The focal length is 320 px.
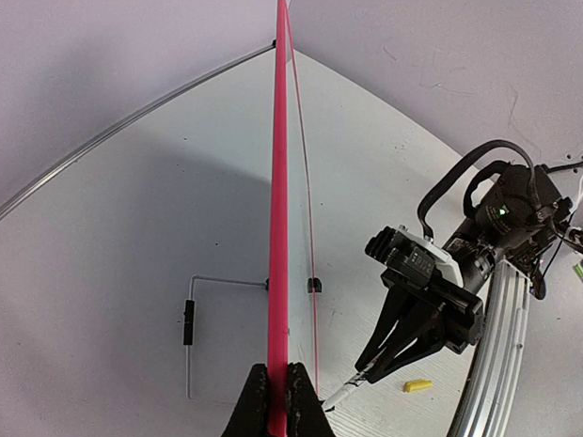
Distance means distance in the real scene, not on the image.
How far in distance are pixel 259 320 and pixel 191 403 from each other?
13.4cm

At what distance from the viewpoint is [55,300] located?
31.8 cm

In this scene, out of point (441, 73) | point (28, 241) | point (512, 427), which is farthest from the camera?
point (441, 73)

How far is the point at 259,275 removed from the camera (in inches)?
16.57

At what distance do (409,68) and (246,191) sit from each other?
540mm

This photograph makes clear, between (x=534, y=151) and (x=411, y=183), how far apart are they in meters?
0.391

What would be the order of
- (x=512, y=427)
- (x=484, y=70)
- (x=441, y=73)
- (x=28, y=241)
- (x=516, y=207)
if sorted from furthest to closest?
(x=441, y=73) → (x=484, y=70) → (x=512, y=427) → (x=28, y=241) → (x=516, y=207)

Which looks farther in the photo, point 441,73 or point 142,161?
point 441,73

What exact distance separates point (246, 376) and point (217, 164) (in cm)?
32.4

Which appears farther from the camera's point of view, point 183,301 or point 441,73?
point 441,73

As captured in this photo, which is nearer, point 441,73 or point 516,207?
point 516,207

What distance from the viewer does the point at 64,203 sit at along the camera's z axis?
38.9 cm

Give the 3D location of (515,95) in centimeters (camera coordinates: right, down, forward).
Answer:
(53.2, -28.5, 58.9)

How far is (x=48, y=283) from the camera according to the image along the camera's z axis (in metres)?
0.325

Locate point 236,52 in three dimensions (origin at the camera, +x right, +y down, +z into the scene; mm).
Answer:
(-133, -409, 706)

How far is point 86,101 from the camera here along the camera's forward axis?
1.390 feet

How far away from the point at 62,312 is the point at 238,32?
26.55 inches

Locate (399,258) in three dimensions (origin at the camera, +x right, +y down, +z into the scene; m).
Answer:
(0.070, 0.026, 0.199)

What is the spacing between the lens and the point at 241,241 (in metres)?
0.442

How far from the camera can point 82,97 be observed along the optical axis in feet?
1.346

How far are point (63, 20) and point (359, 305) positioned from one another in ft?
1.887

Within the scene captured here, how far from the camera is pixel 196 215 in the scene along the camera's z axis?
17.47 inches

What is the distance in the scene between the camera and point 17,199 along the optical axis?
0.365m
